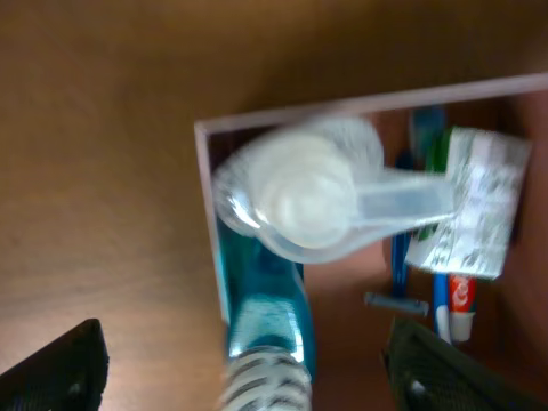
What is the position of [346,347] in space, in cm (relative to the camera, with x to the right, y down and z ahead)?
(5.7, 11.3, 29.8)

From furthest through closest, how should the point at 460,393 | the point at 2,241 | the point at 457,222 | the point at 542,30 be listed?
the point at 2,241 → the point at 542,30 → the point at 457,222 → the point at 460,393

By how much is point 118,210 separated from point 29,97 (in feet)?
0.36

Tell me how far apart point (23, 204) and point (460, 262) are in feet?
1.05

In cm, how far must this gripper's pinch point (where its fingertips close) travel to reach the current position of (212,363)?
23.7

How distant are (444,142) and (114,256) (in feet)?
0.83

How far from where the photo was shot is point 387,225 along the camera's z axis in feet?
0.39

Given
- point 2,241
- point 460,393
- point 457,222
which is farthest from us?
point 2,241

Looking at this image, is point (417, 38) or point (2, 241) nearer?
point (417, 38)

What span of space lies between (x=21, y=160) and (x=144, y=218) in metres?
0.11

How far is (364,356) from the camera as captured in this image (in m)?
0.30

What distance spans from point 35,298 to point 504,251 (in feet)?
1.15

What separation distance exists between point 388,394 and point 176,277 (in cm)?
17.6

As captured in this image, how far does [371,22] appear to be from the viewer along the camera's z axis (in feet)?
0.85

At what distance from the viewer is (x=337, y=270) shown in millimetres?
288

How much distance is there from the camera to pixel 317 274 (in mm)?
289

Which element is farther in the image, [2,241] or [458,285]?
[2,241]

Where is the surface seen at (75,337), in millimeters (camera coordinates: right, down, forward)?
(-44, 29, 79)

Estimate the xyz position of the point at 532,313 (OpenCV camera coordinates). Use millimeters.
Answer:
(177, 74, 263)

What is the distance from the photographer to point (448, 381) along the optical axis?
2.71 inches

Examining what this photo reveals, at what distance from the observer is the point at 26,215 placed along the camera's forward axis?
28.6cm

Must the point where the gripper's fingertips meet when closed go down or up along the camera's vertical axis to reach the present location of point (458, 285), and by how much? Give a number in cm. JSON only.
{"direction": "down", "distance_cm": 2.2}

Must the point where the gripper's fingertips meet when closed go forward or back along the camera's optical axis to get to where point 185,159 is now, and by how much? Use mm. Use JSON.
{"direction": "forward", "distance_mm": 182}

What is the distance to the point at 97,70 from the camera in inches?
10.50

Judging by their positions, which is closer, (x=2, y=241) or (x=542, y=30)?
(x=542, y=30)

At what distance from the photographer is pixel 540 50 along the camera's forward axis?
262mm

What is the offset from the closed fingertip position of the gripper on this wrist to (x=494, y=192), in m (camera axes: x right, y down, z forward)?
(0.138, -0.042, 0.133)
